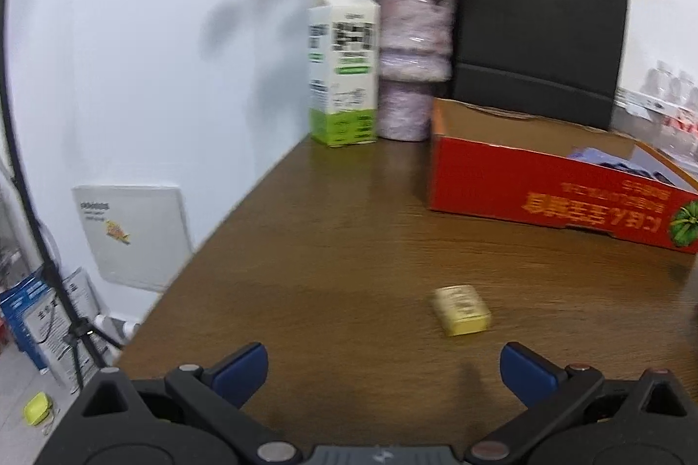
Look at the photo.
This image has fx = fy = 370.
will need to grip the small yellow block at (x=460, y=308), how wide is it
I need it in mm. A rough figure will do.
28 millimetres
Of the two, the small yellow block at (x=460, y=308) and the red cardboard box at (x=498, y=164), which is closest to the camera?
the small yellow block
